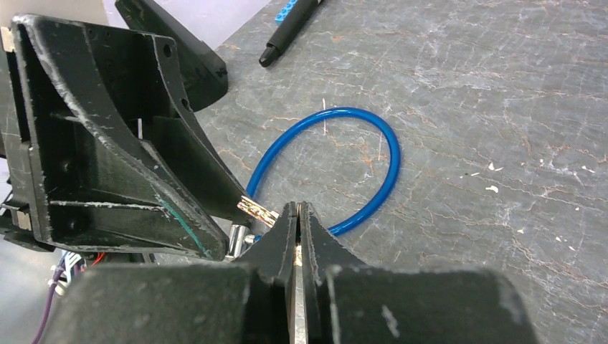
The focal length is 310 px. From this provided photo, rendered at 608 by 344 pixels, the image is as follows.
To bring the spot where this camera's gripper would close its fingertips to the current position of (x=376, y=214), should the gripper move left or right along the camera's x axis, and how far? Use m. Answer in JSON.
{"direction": "right", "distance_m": 0.081}

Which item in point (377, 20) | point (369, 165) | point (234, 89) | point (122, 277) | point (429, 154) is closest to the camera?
point (122, 277)

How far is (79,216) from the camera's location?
15.0 centimetres

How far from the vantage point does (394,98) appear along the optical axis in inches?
15.94

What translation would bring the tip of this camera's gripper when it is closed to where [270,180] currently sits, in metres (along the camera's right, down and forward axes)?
(-0.042, -0.008, 0.269)

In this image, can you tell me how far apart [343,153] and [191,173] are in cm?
24.2

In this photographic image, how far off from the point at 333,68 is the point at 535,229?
0.340m

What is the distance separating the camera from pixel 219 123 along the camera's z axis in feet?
1.735

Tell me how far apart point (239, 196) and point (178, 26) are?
0.445m

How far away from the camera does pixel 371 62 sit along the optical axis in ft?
1.495

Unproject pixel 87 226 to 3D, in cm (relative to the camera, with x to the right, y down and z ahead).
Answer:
(-10.8, 2.7, 15.4)

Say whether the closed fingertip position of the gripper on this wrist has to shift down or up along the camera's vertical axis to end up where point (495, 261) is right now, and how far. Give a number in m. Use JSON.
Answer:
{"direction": "down", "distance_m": 0.060}

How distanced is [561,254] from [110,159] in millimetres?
331

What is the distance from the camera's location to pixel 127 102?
171 mm

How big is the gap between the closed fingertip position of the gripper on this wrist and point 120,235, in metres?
0.092

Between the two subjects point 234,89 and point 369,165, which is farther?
point 234,89

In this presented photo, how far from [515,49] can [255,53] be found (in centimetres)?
42.2

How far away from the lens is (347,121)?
418 millimetres

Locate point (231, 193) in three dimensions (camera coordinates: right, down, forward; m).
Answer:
(-0.042, 0.012, 0.183)

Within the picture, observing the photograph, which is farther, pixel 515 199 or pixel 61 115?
pixel 515 199

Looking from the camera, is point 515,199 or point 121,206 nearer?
point 121,206

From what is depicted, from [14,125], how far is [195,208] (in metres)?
0.083

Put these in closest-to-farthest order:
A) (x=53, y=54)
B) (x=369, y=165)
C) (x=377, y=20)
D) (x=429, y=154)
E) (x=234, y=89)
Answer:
1. (x=53, y=54)
2. (x=429, y=154)
3. (x=369, y=165)
4. (x=377, y=20)
5. (x=234, y=89)

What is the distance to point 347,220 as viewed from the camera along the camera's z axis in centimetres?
33.6

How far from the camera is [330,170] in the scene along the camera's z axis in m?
0.388

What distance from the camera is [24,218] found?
5.67 inches

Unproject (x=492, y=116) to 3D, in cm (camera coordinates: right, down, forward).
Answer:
(20.9, -6.3, 33.9)
